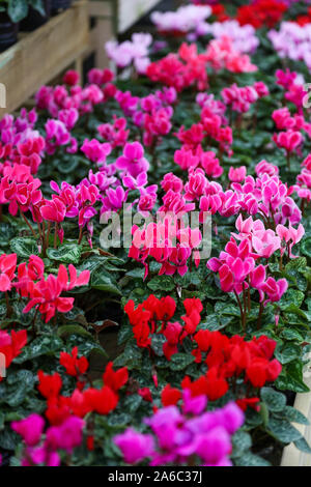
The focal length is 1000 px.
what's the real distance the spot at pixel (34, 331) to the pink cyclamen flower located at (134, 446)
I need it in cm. approximately 36 centimeters
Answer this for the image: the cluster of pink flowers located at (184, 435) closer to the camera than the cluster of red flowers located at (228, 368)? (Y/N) Y
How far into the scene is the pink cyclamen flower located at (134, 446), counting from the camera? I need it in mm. approximately 1088 millimeters
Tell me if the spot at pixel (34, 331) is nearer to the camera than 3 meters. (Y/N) Y
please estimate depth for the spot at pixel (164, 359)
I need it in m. approximately 1.40 meters
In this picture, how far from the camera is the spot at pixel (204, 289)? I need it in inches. approximately 61 inches
